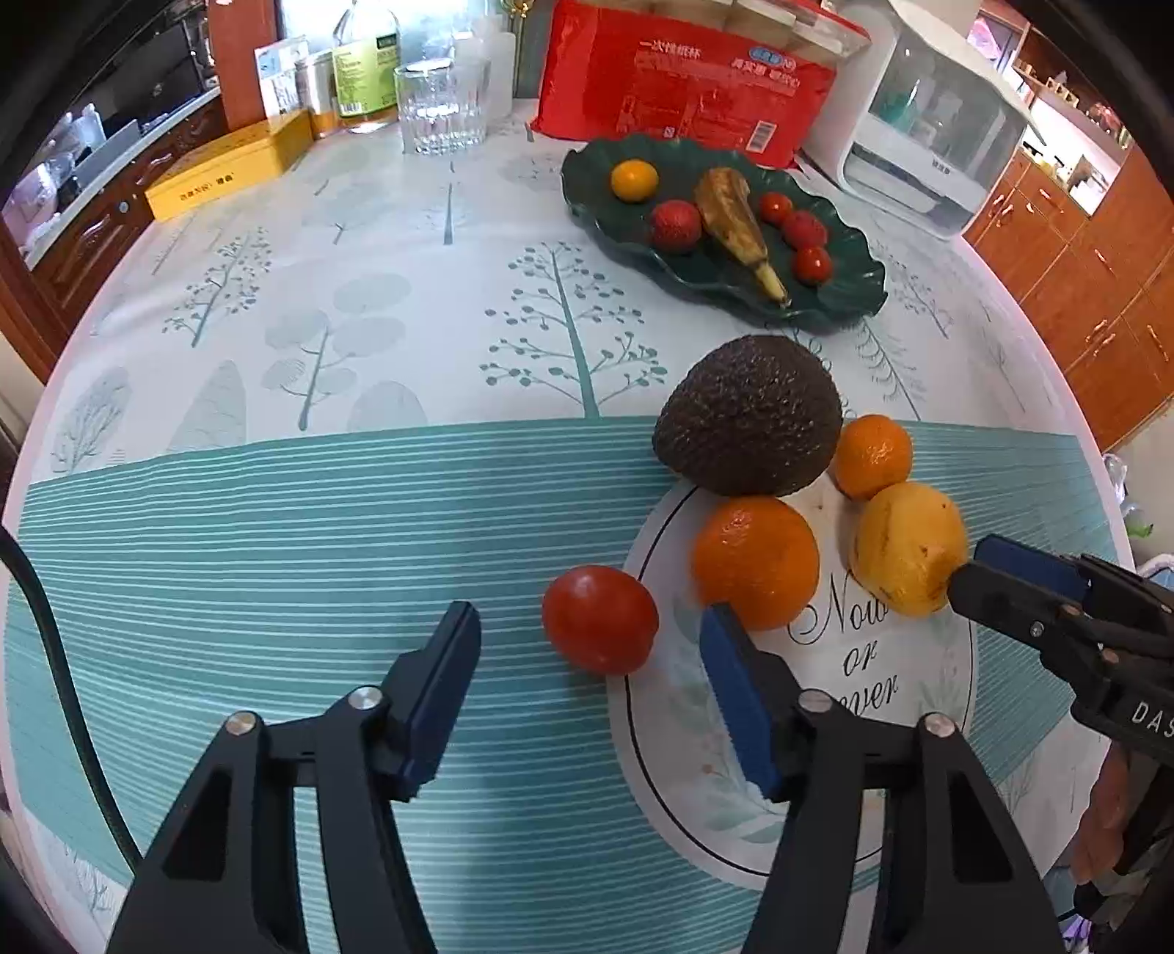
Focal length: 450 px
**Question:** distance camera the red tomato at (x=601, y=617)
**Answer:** 12.6 centimeters

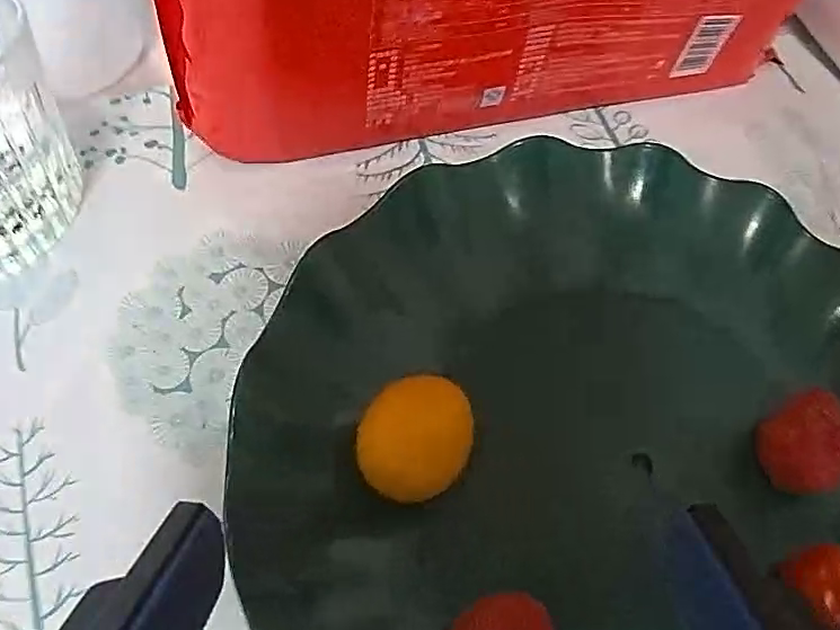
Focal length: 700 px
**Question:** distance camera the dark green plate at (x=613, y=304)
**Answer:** 23.3 centimeters

